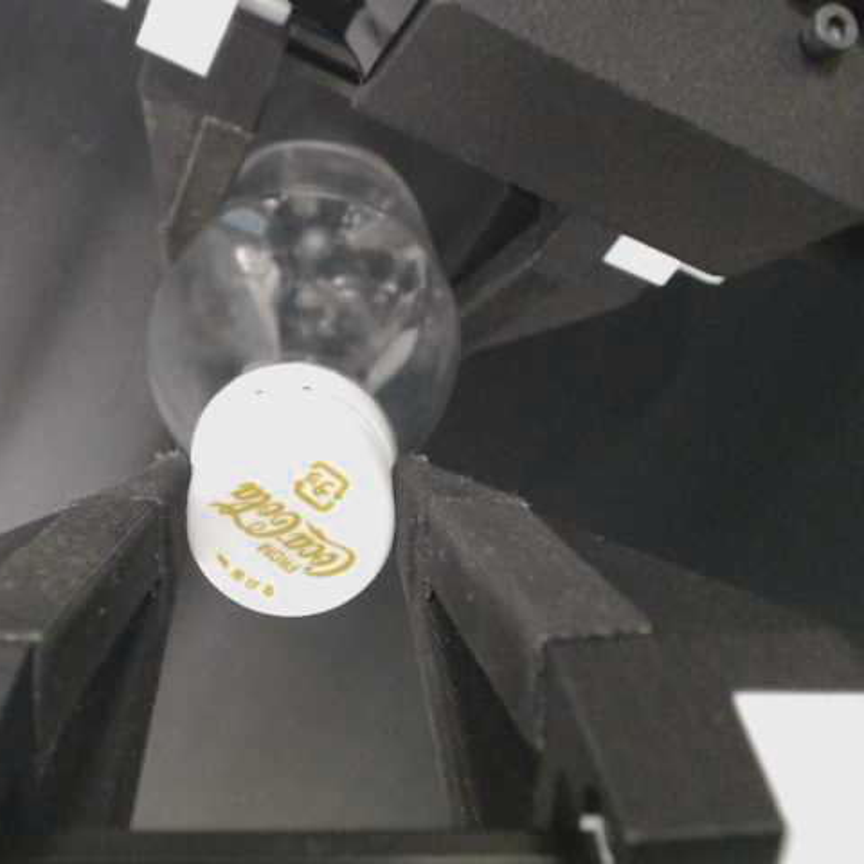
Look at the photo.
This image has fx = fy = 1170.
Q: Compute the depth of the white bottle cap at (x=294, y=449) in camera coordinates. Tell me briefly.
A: Looks like 14.8 cm.
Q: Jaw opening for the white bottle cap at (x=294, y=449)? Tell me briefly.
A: roughly 2.6 cm
